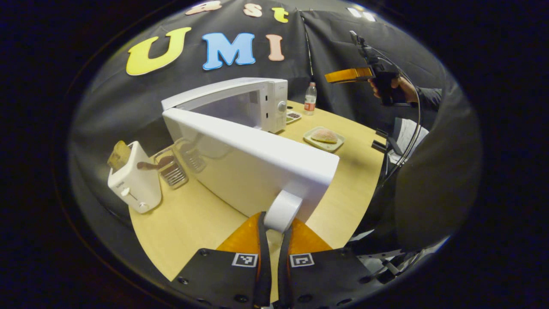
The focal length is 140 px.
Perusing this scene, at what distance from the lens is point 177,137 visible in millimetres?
227

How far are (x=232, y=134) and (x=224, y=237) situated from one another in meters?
0.299

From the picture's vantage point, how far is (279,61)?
0.813 metres

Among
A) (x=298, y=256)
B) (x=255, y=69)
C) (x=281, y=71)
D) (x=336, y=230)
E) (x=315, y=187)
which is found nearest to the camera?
(x=298, y=256)

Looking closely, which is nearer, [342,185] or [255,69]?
[342,185]

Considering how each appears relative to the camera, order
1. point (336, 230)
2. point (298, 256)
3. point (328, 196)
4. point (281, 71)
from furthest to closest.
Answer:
point (281, 71) > point (328, 196) > point (336, 230) > point (298, 256)

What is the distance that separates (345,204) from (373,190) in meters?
0.137

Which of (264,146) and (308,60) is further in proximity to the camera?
(308,60)

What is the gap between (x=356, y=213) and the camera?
1.023 feet

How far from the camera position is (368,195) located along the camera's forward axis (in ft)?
1.163

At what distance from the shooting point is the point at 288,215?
0.351 ft

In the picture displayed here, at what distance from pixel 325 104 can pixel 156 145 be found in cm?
130.9

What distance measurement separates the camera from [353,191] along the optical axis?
370mm

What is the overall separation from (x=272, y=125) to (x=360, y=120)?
93.3 cm

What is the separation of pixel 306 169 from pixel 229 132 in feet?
0.283

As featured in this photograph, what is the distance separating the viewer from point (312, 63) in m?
0.931

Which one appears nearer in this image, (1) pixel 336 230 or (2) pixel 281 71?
(1) pixel 336 230

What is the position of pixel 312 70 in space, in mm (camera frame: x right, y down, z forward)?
(380, -997, 1089)

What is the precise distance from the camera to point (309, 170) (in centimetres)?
9.6

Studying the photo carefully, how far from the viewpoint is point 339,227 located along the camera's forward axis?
0.935 feet

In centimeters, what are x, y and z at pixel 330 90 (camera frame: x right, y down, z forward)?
(48.6, -66.1, 99.8)

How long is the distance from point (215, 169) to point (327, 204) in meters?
0.308

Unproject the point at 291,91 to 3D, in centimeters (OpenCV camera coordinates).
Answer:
(14.8, -65.7, 106.6)
